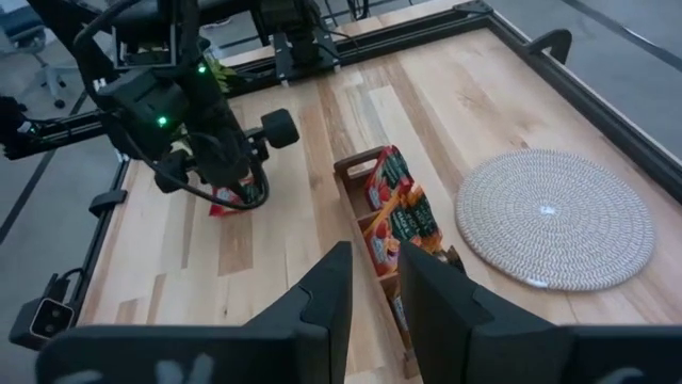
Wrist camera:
The difference in camera distance, the spot at 596,255 minus the spot at 480,306, is 11.3 inches.
The depth of the spot at 656,209 is 14.9 inches.
Between the spot at 171,70 and the spot at 395,139, the one more in the foreground is the spot at 171,70.
The distance between the lens and the spot at 505,91 is 21.7 inches.
The real-world distance between the spot at 393,192 and the spot at 480,306 is approximately 12.9 inches.
The estimated depth of the spot at 393,192 from the camera is 15.4 inches.
Measured in 3D, the distance from the spot at 395,139 to the spot at 171,70 is 12.5 inches.
